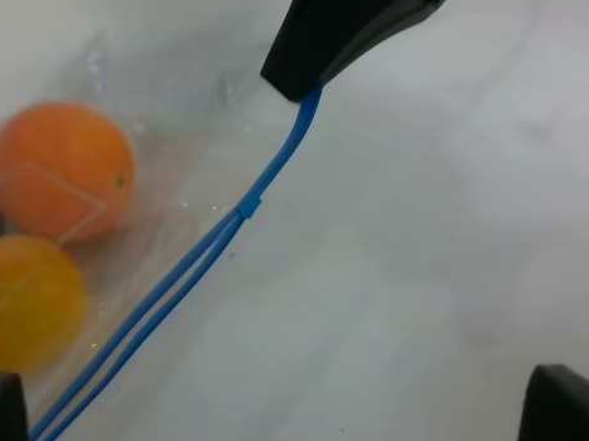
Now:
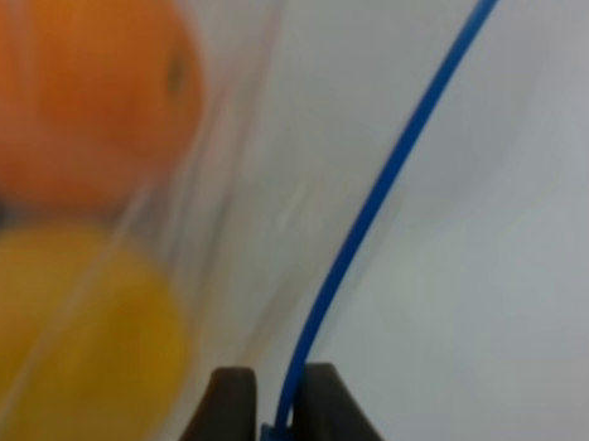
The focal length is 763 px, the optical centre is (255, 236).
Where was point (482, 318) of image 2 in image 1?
[256, 357]
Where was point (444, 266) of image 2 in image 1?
[245, 331]
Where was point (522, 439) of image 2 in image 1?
[260, 414]
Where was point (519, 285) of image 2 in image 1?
[276, 345]
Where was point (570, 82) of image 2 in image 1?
[320, 262]
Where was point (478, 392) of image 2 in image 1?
[246, 391]
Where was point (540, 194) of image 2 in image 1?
[295, 307]
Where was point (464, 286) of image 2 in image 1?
[252, 342]
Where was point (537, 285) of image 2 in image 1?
[284, 346]
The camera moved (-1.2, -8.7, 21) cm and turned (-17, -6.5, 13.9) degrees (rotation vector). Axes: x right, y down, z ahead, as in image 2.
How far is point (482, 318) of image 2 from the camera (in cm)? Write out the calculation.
Match in image 1: (256, 357)
Lens distortion: small
Without the rotation = (256, 357) rotated by (17, 6.5, -13.9) degrees = (344, 116)
Disparity in y = 116 - 318 = -202 px
Pixels from centre = 116 - 236 = -120 px
Depth = (focal length * move down - pixels from centre * move ahead) / disparity = (763 * (-8.7) - (-120) * 21) / (-202) = (-6638.1 - (-2520)) / (-202) = -4118.1 / (-202) = 20.4 cm
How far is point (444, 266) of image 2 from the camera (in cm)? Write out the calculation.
Match in image 1: (245, 331)
Lens distortion: small
Without the rotation = (245, 331) rotated by (17, 6.5, -13.9) degrees = (328, 94)
Disparity in y = 94 - 266 = -172 px
Pixels from centre = 94 - 236 = -142 px
Depth = (focal length * move down - pixels from centre * move ahead) / disparity = (763 * (-8.7) - (-142) * 21) / (-172) = (-6638.1 - (-2982)) / (-172) = -3656.1 / (-172) = 21.3 cm
